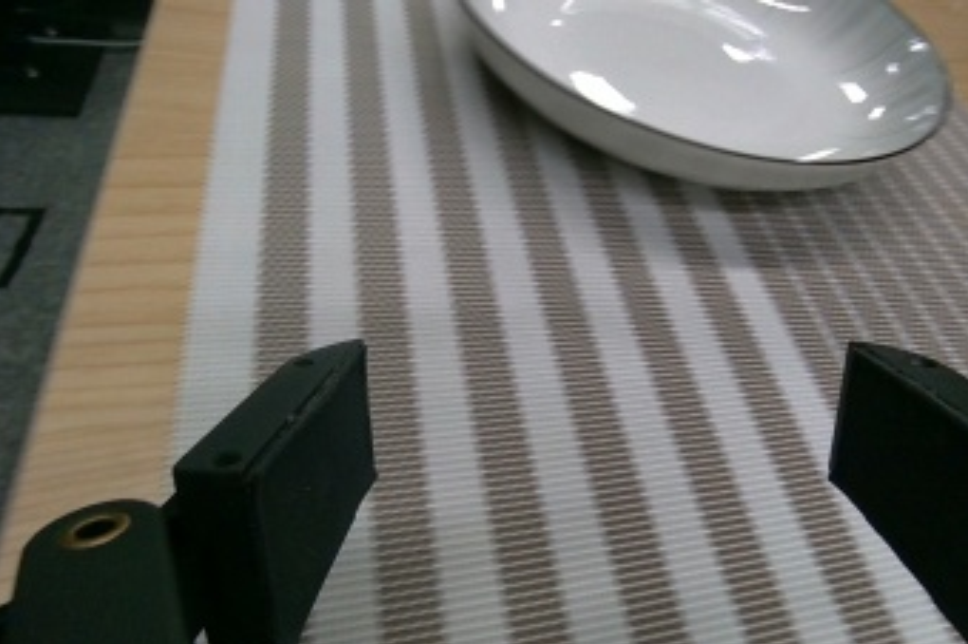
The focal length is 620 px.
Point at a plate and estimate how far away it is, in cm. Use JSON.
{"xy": [716, 78], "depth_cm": 24.7}
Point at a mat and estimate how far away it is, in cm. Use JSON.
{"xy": [545, 329], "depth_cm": 15.6}
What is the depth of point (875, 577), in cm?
13.3
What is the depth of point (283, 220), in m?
0.161
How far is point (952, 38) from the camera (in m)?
0.322
